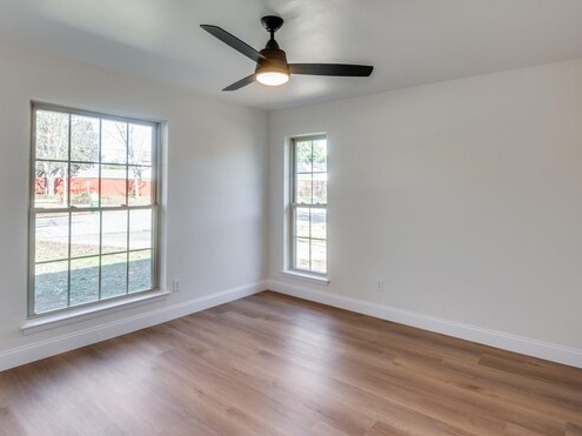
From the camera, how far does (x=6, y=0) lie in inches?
80.8

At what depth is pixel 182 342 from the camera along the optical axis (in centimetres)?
321

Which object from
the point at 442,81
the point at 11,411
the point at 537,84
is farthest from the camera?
the point at 442,81

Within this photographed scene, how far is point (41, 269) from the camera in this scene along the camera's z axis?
2.98 m

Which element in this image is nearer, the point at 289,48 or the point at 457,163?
the point at 289,48

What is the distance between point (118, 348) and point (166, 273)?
2.89 feet

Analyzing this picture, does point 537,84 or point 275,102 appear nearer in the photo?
point 537,84

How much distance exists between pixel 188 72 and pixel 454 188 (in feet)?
9.13

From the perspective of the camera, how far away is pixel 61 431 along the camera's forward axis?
6.66 ft

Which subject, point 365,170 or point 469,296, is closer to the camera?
point 469,296

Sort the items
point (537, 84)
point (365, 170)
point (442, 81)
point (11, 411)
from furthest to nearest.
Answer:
1. point (365, 170)
2. point (442, 81)
3. point (537, 84)
4. point (11, 411)

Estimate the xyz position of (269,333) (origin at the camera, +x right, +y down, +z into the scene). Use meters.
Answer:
(-0.20, 1.15, 3.40)

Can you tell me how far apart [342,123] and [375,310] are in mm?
2230

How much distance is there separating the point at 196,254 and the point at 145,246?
0.58 m

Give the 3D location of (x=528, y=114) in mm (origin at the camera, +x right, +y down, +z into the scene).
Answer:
(2047, -892, 2822)

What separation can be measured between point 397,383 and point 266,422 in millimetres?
1019

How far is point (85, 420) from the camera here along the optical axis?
2.13 meters

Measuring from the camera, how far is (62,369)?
273 centimetres

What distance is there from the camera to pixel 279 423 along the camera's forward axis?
2072 mm

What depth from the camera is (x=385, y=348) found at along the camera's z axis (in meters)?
3.05

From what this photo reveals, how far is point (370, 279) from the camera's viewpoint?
3882 mm

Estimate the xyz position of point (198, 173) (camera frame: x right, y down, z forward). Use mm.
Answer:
(-1077, -527, 3981)

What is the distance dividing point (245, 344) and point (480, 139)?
290 centimetres
